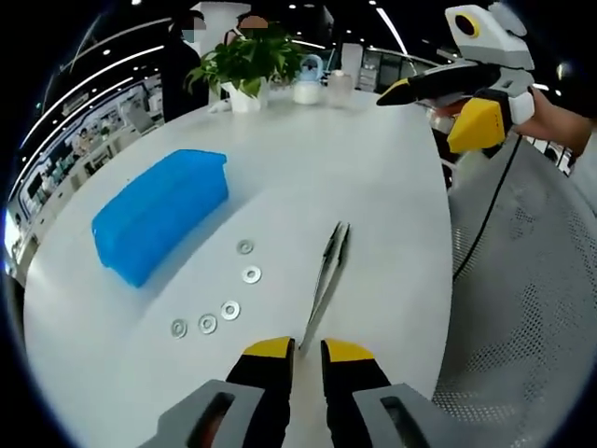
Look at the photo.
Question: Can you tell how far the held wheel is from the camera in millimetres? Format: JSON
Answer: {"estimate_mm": null}

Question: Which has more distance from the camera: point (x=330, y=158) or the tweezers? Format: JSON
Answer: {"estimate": "point (x=330, y=158)"}

